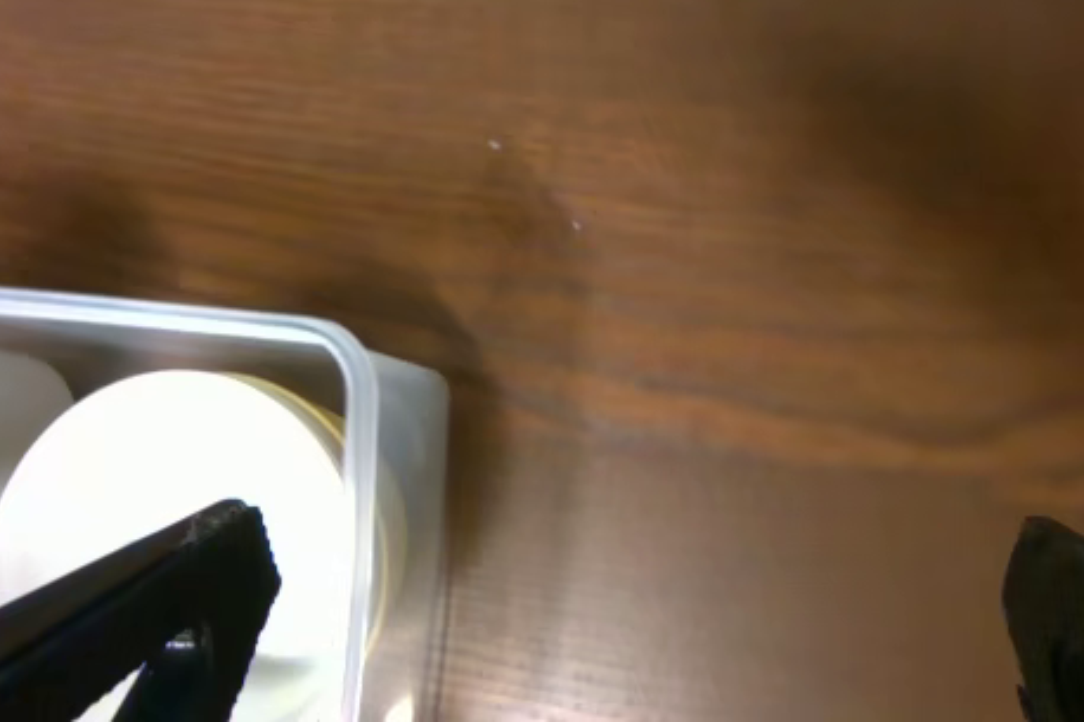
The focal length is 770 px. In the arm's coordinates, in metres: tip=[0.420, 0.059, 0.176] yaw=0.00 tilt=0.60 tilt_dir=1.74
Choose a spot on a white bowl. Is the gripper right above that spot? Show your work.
White bowl: at (159, 488)
Spot straight below the gripper: (688, 470)
Gap right in the image ≈ -0.156 m
Gap up in the image ≈ -0.003 m
Image right, in the arm's axes = (cos(yaw), sin(yaw)) = (cos(0.00), sin(0.00)) = (1.000, 0.000)
Image up, in the arm's axes = (-sin(yaw), cos(yaw)) = (0.000, 1.000)
Move = gap right * image right + gap up * image up = -0.156 * (1.000, 0.000) + (-0.003) * (0.000, 1.000) = (-0.156, -0.003) m
New position = tip + move = (0.420, 0.059) + (-0.156, -0.003) = (0.264, 0.056) m
Distance to move = sqrt((-0.156)^2 + (-0.003)^2) = 0.156 m
Lined up (within 0.02 m)? 0.156 >= 0.02, so no
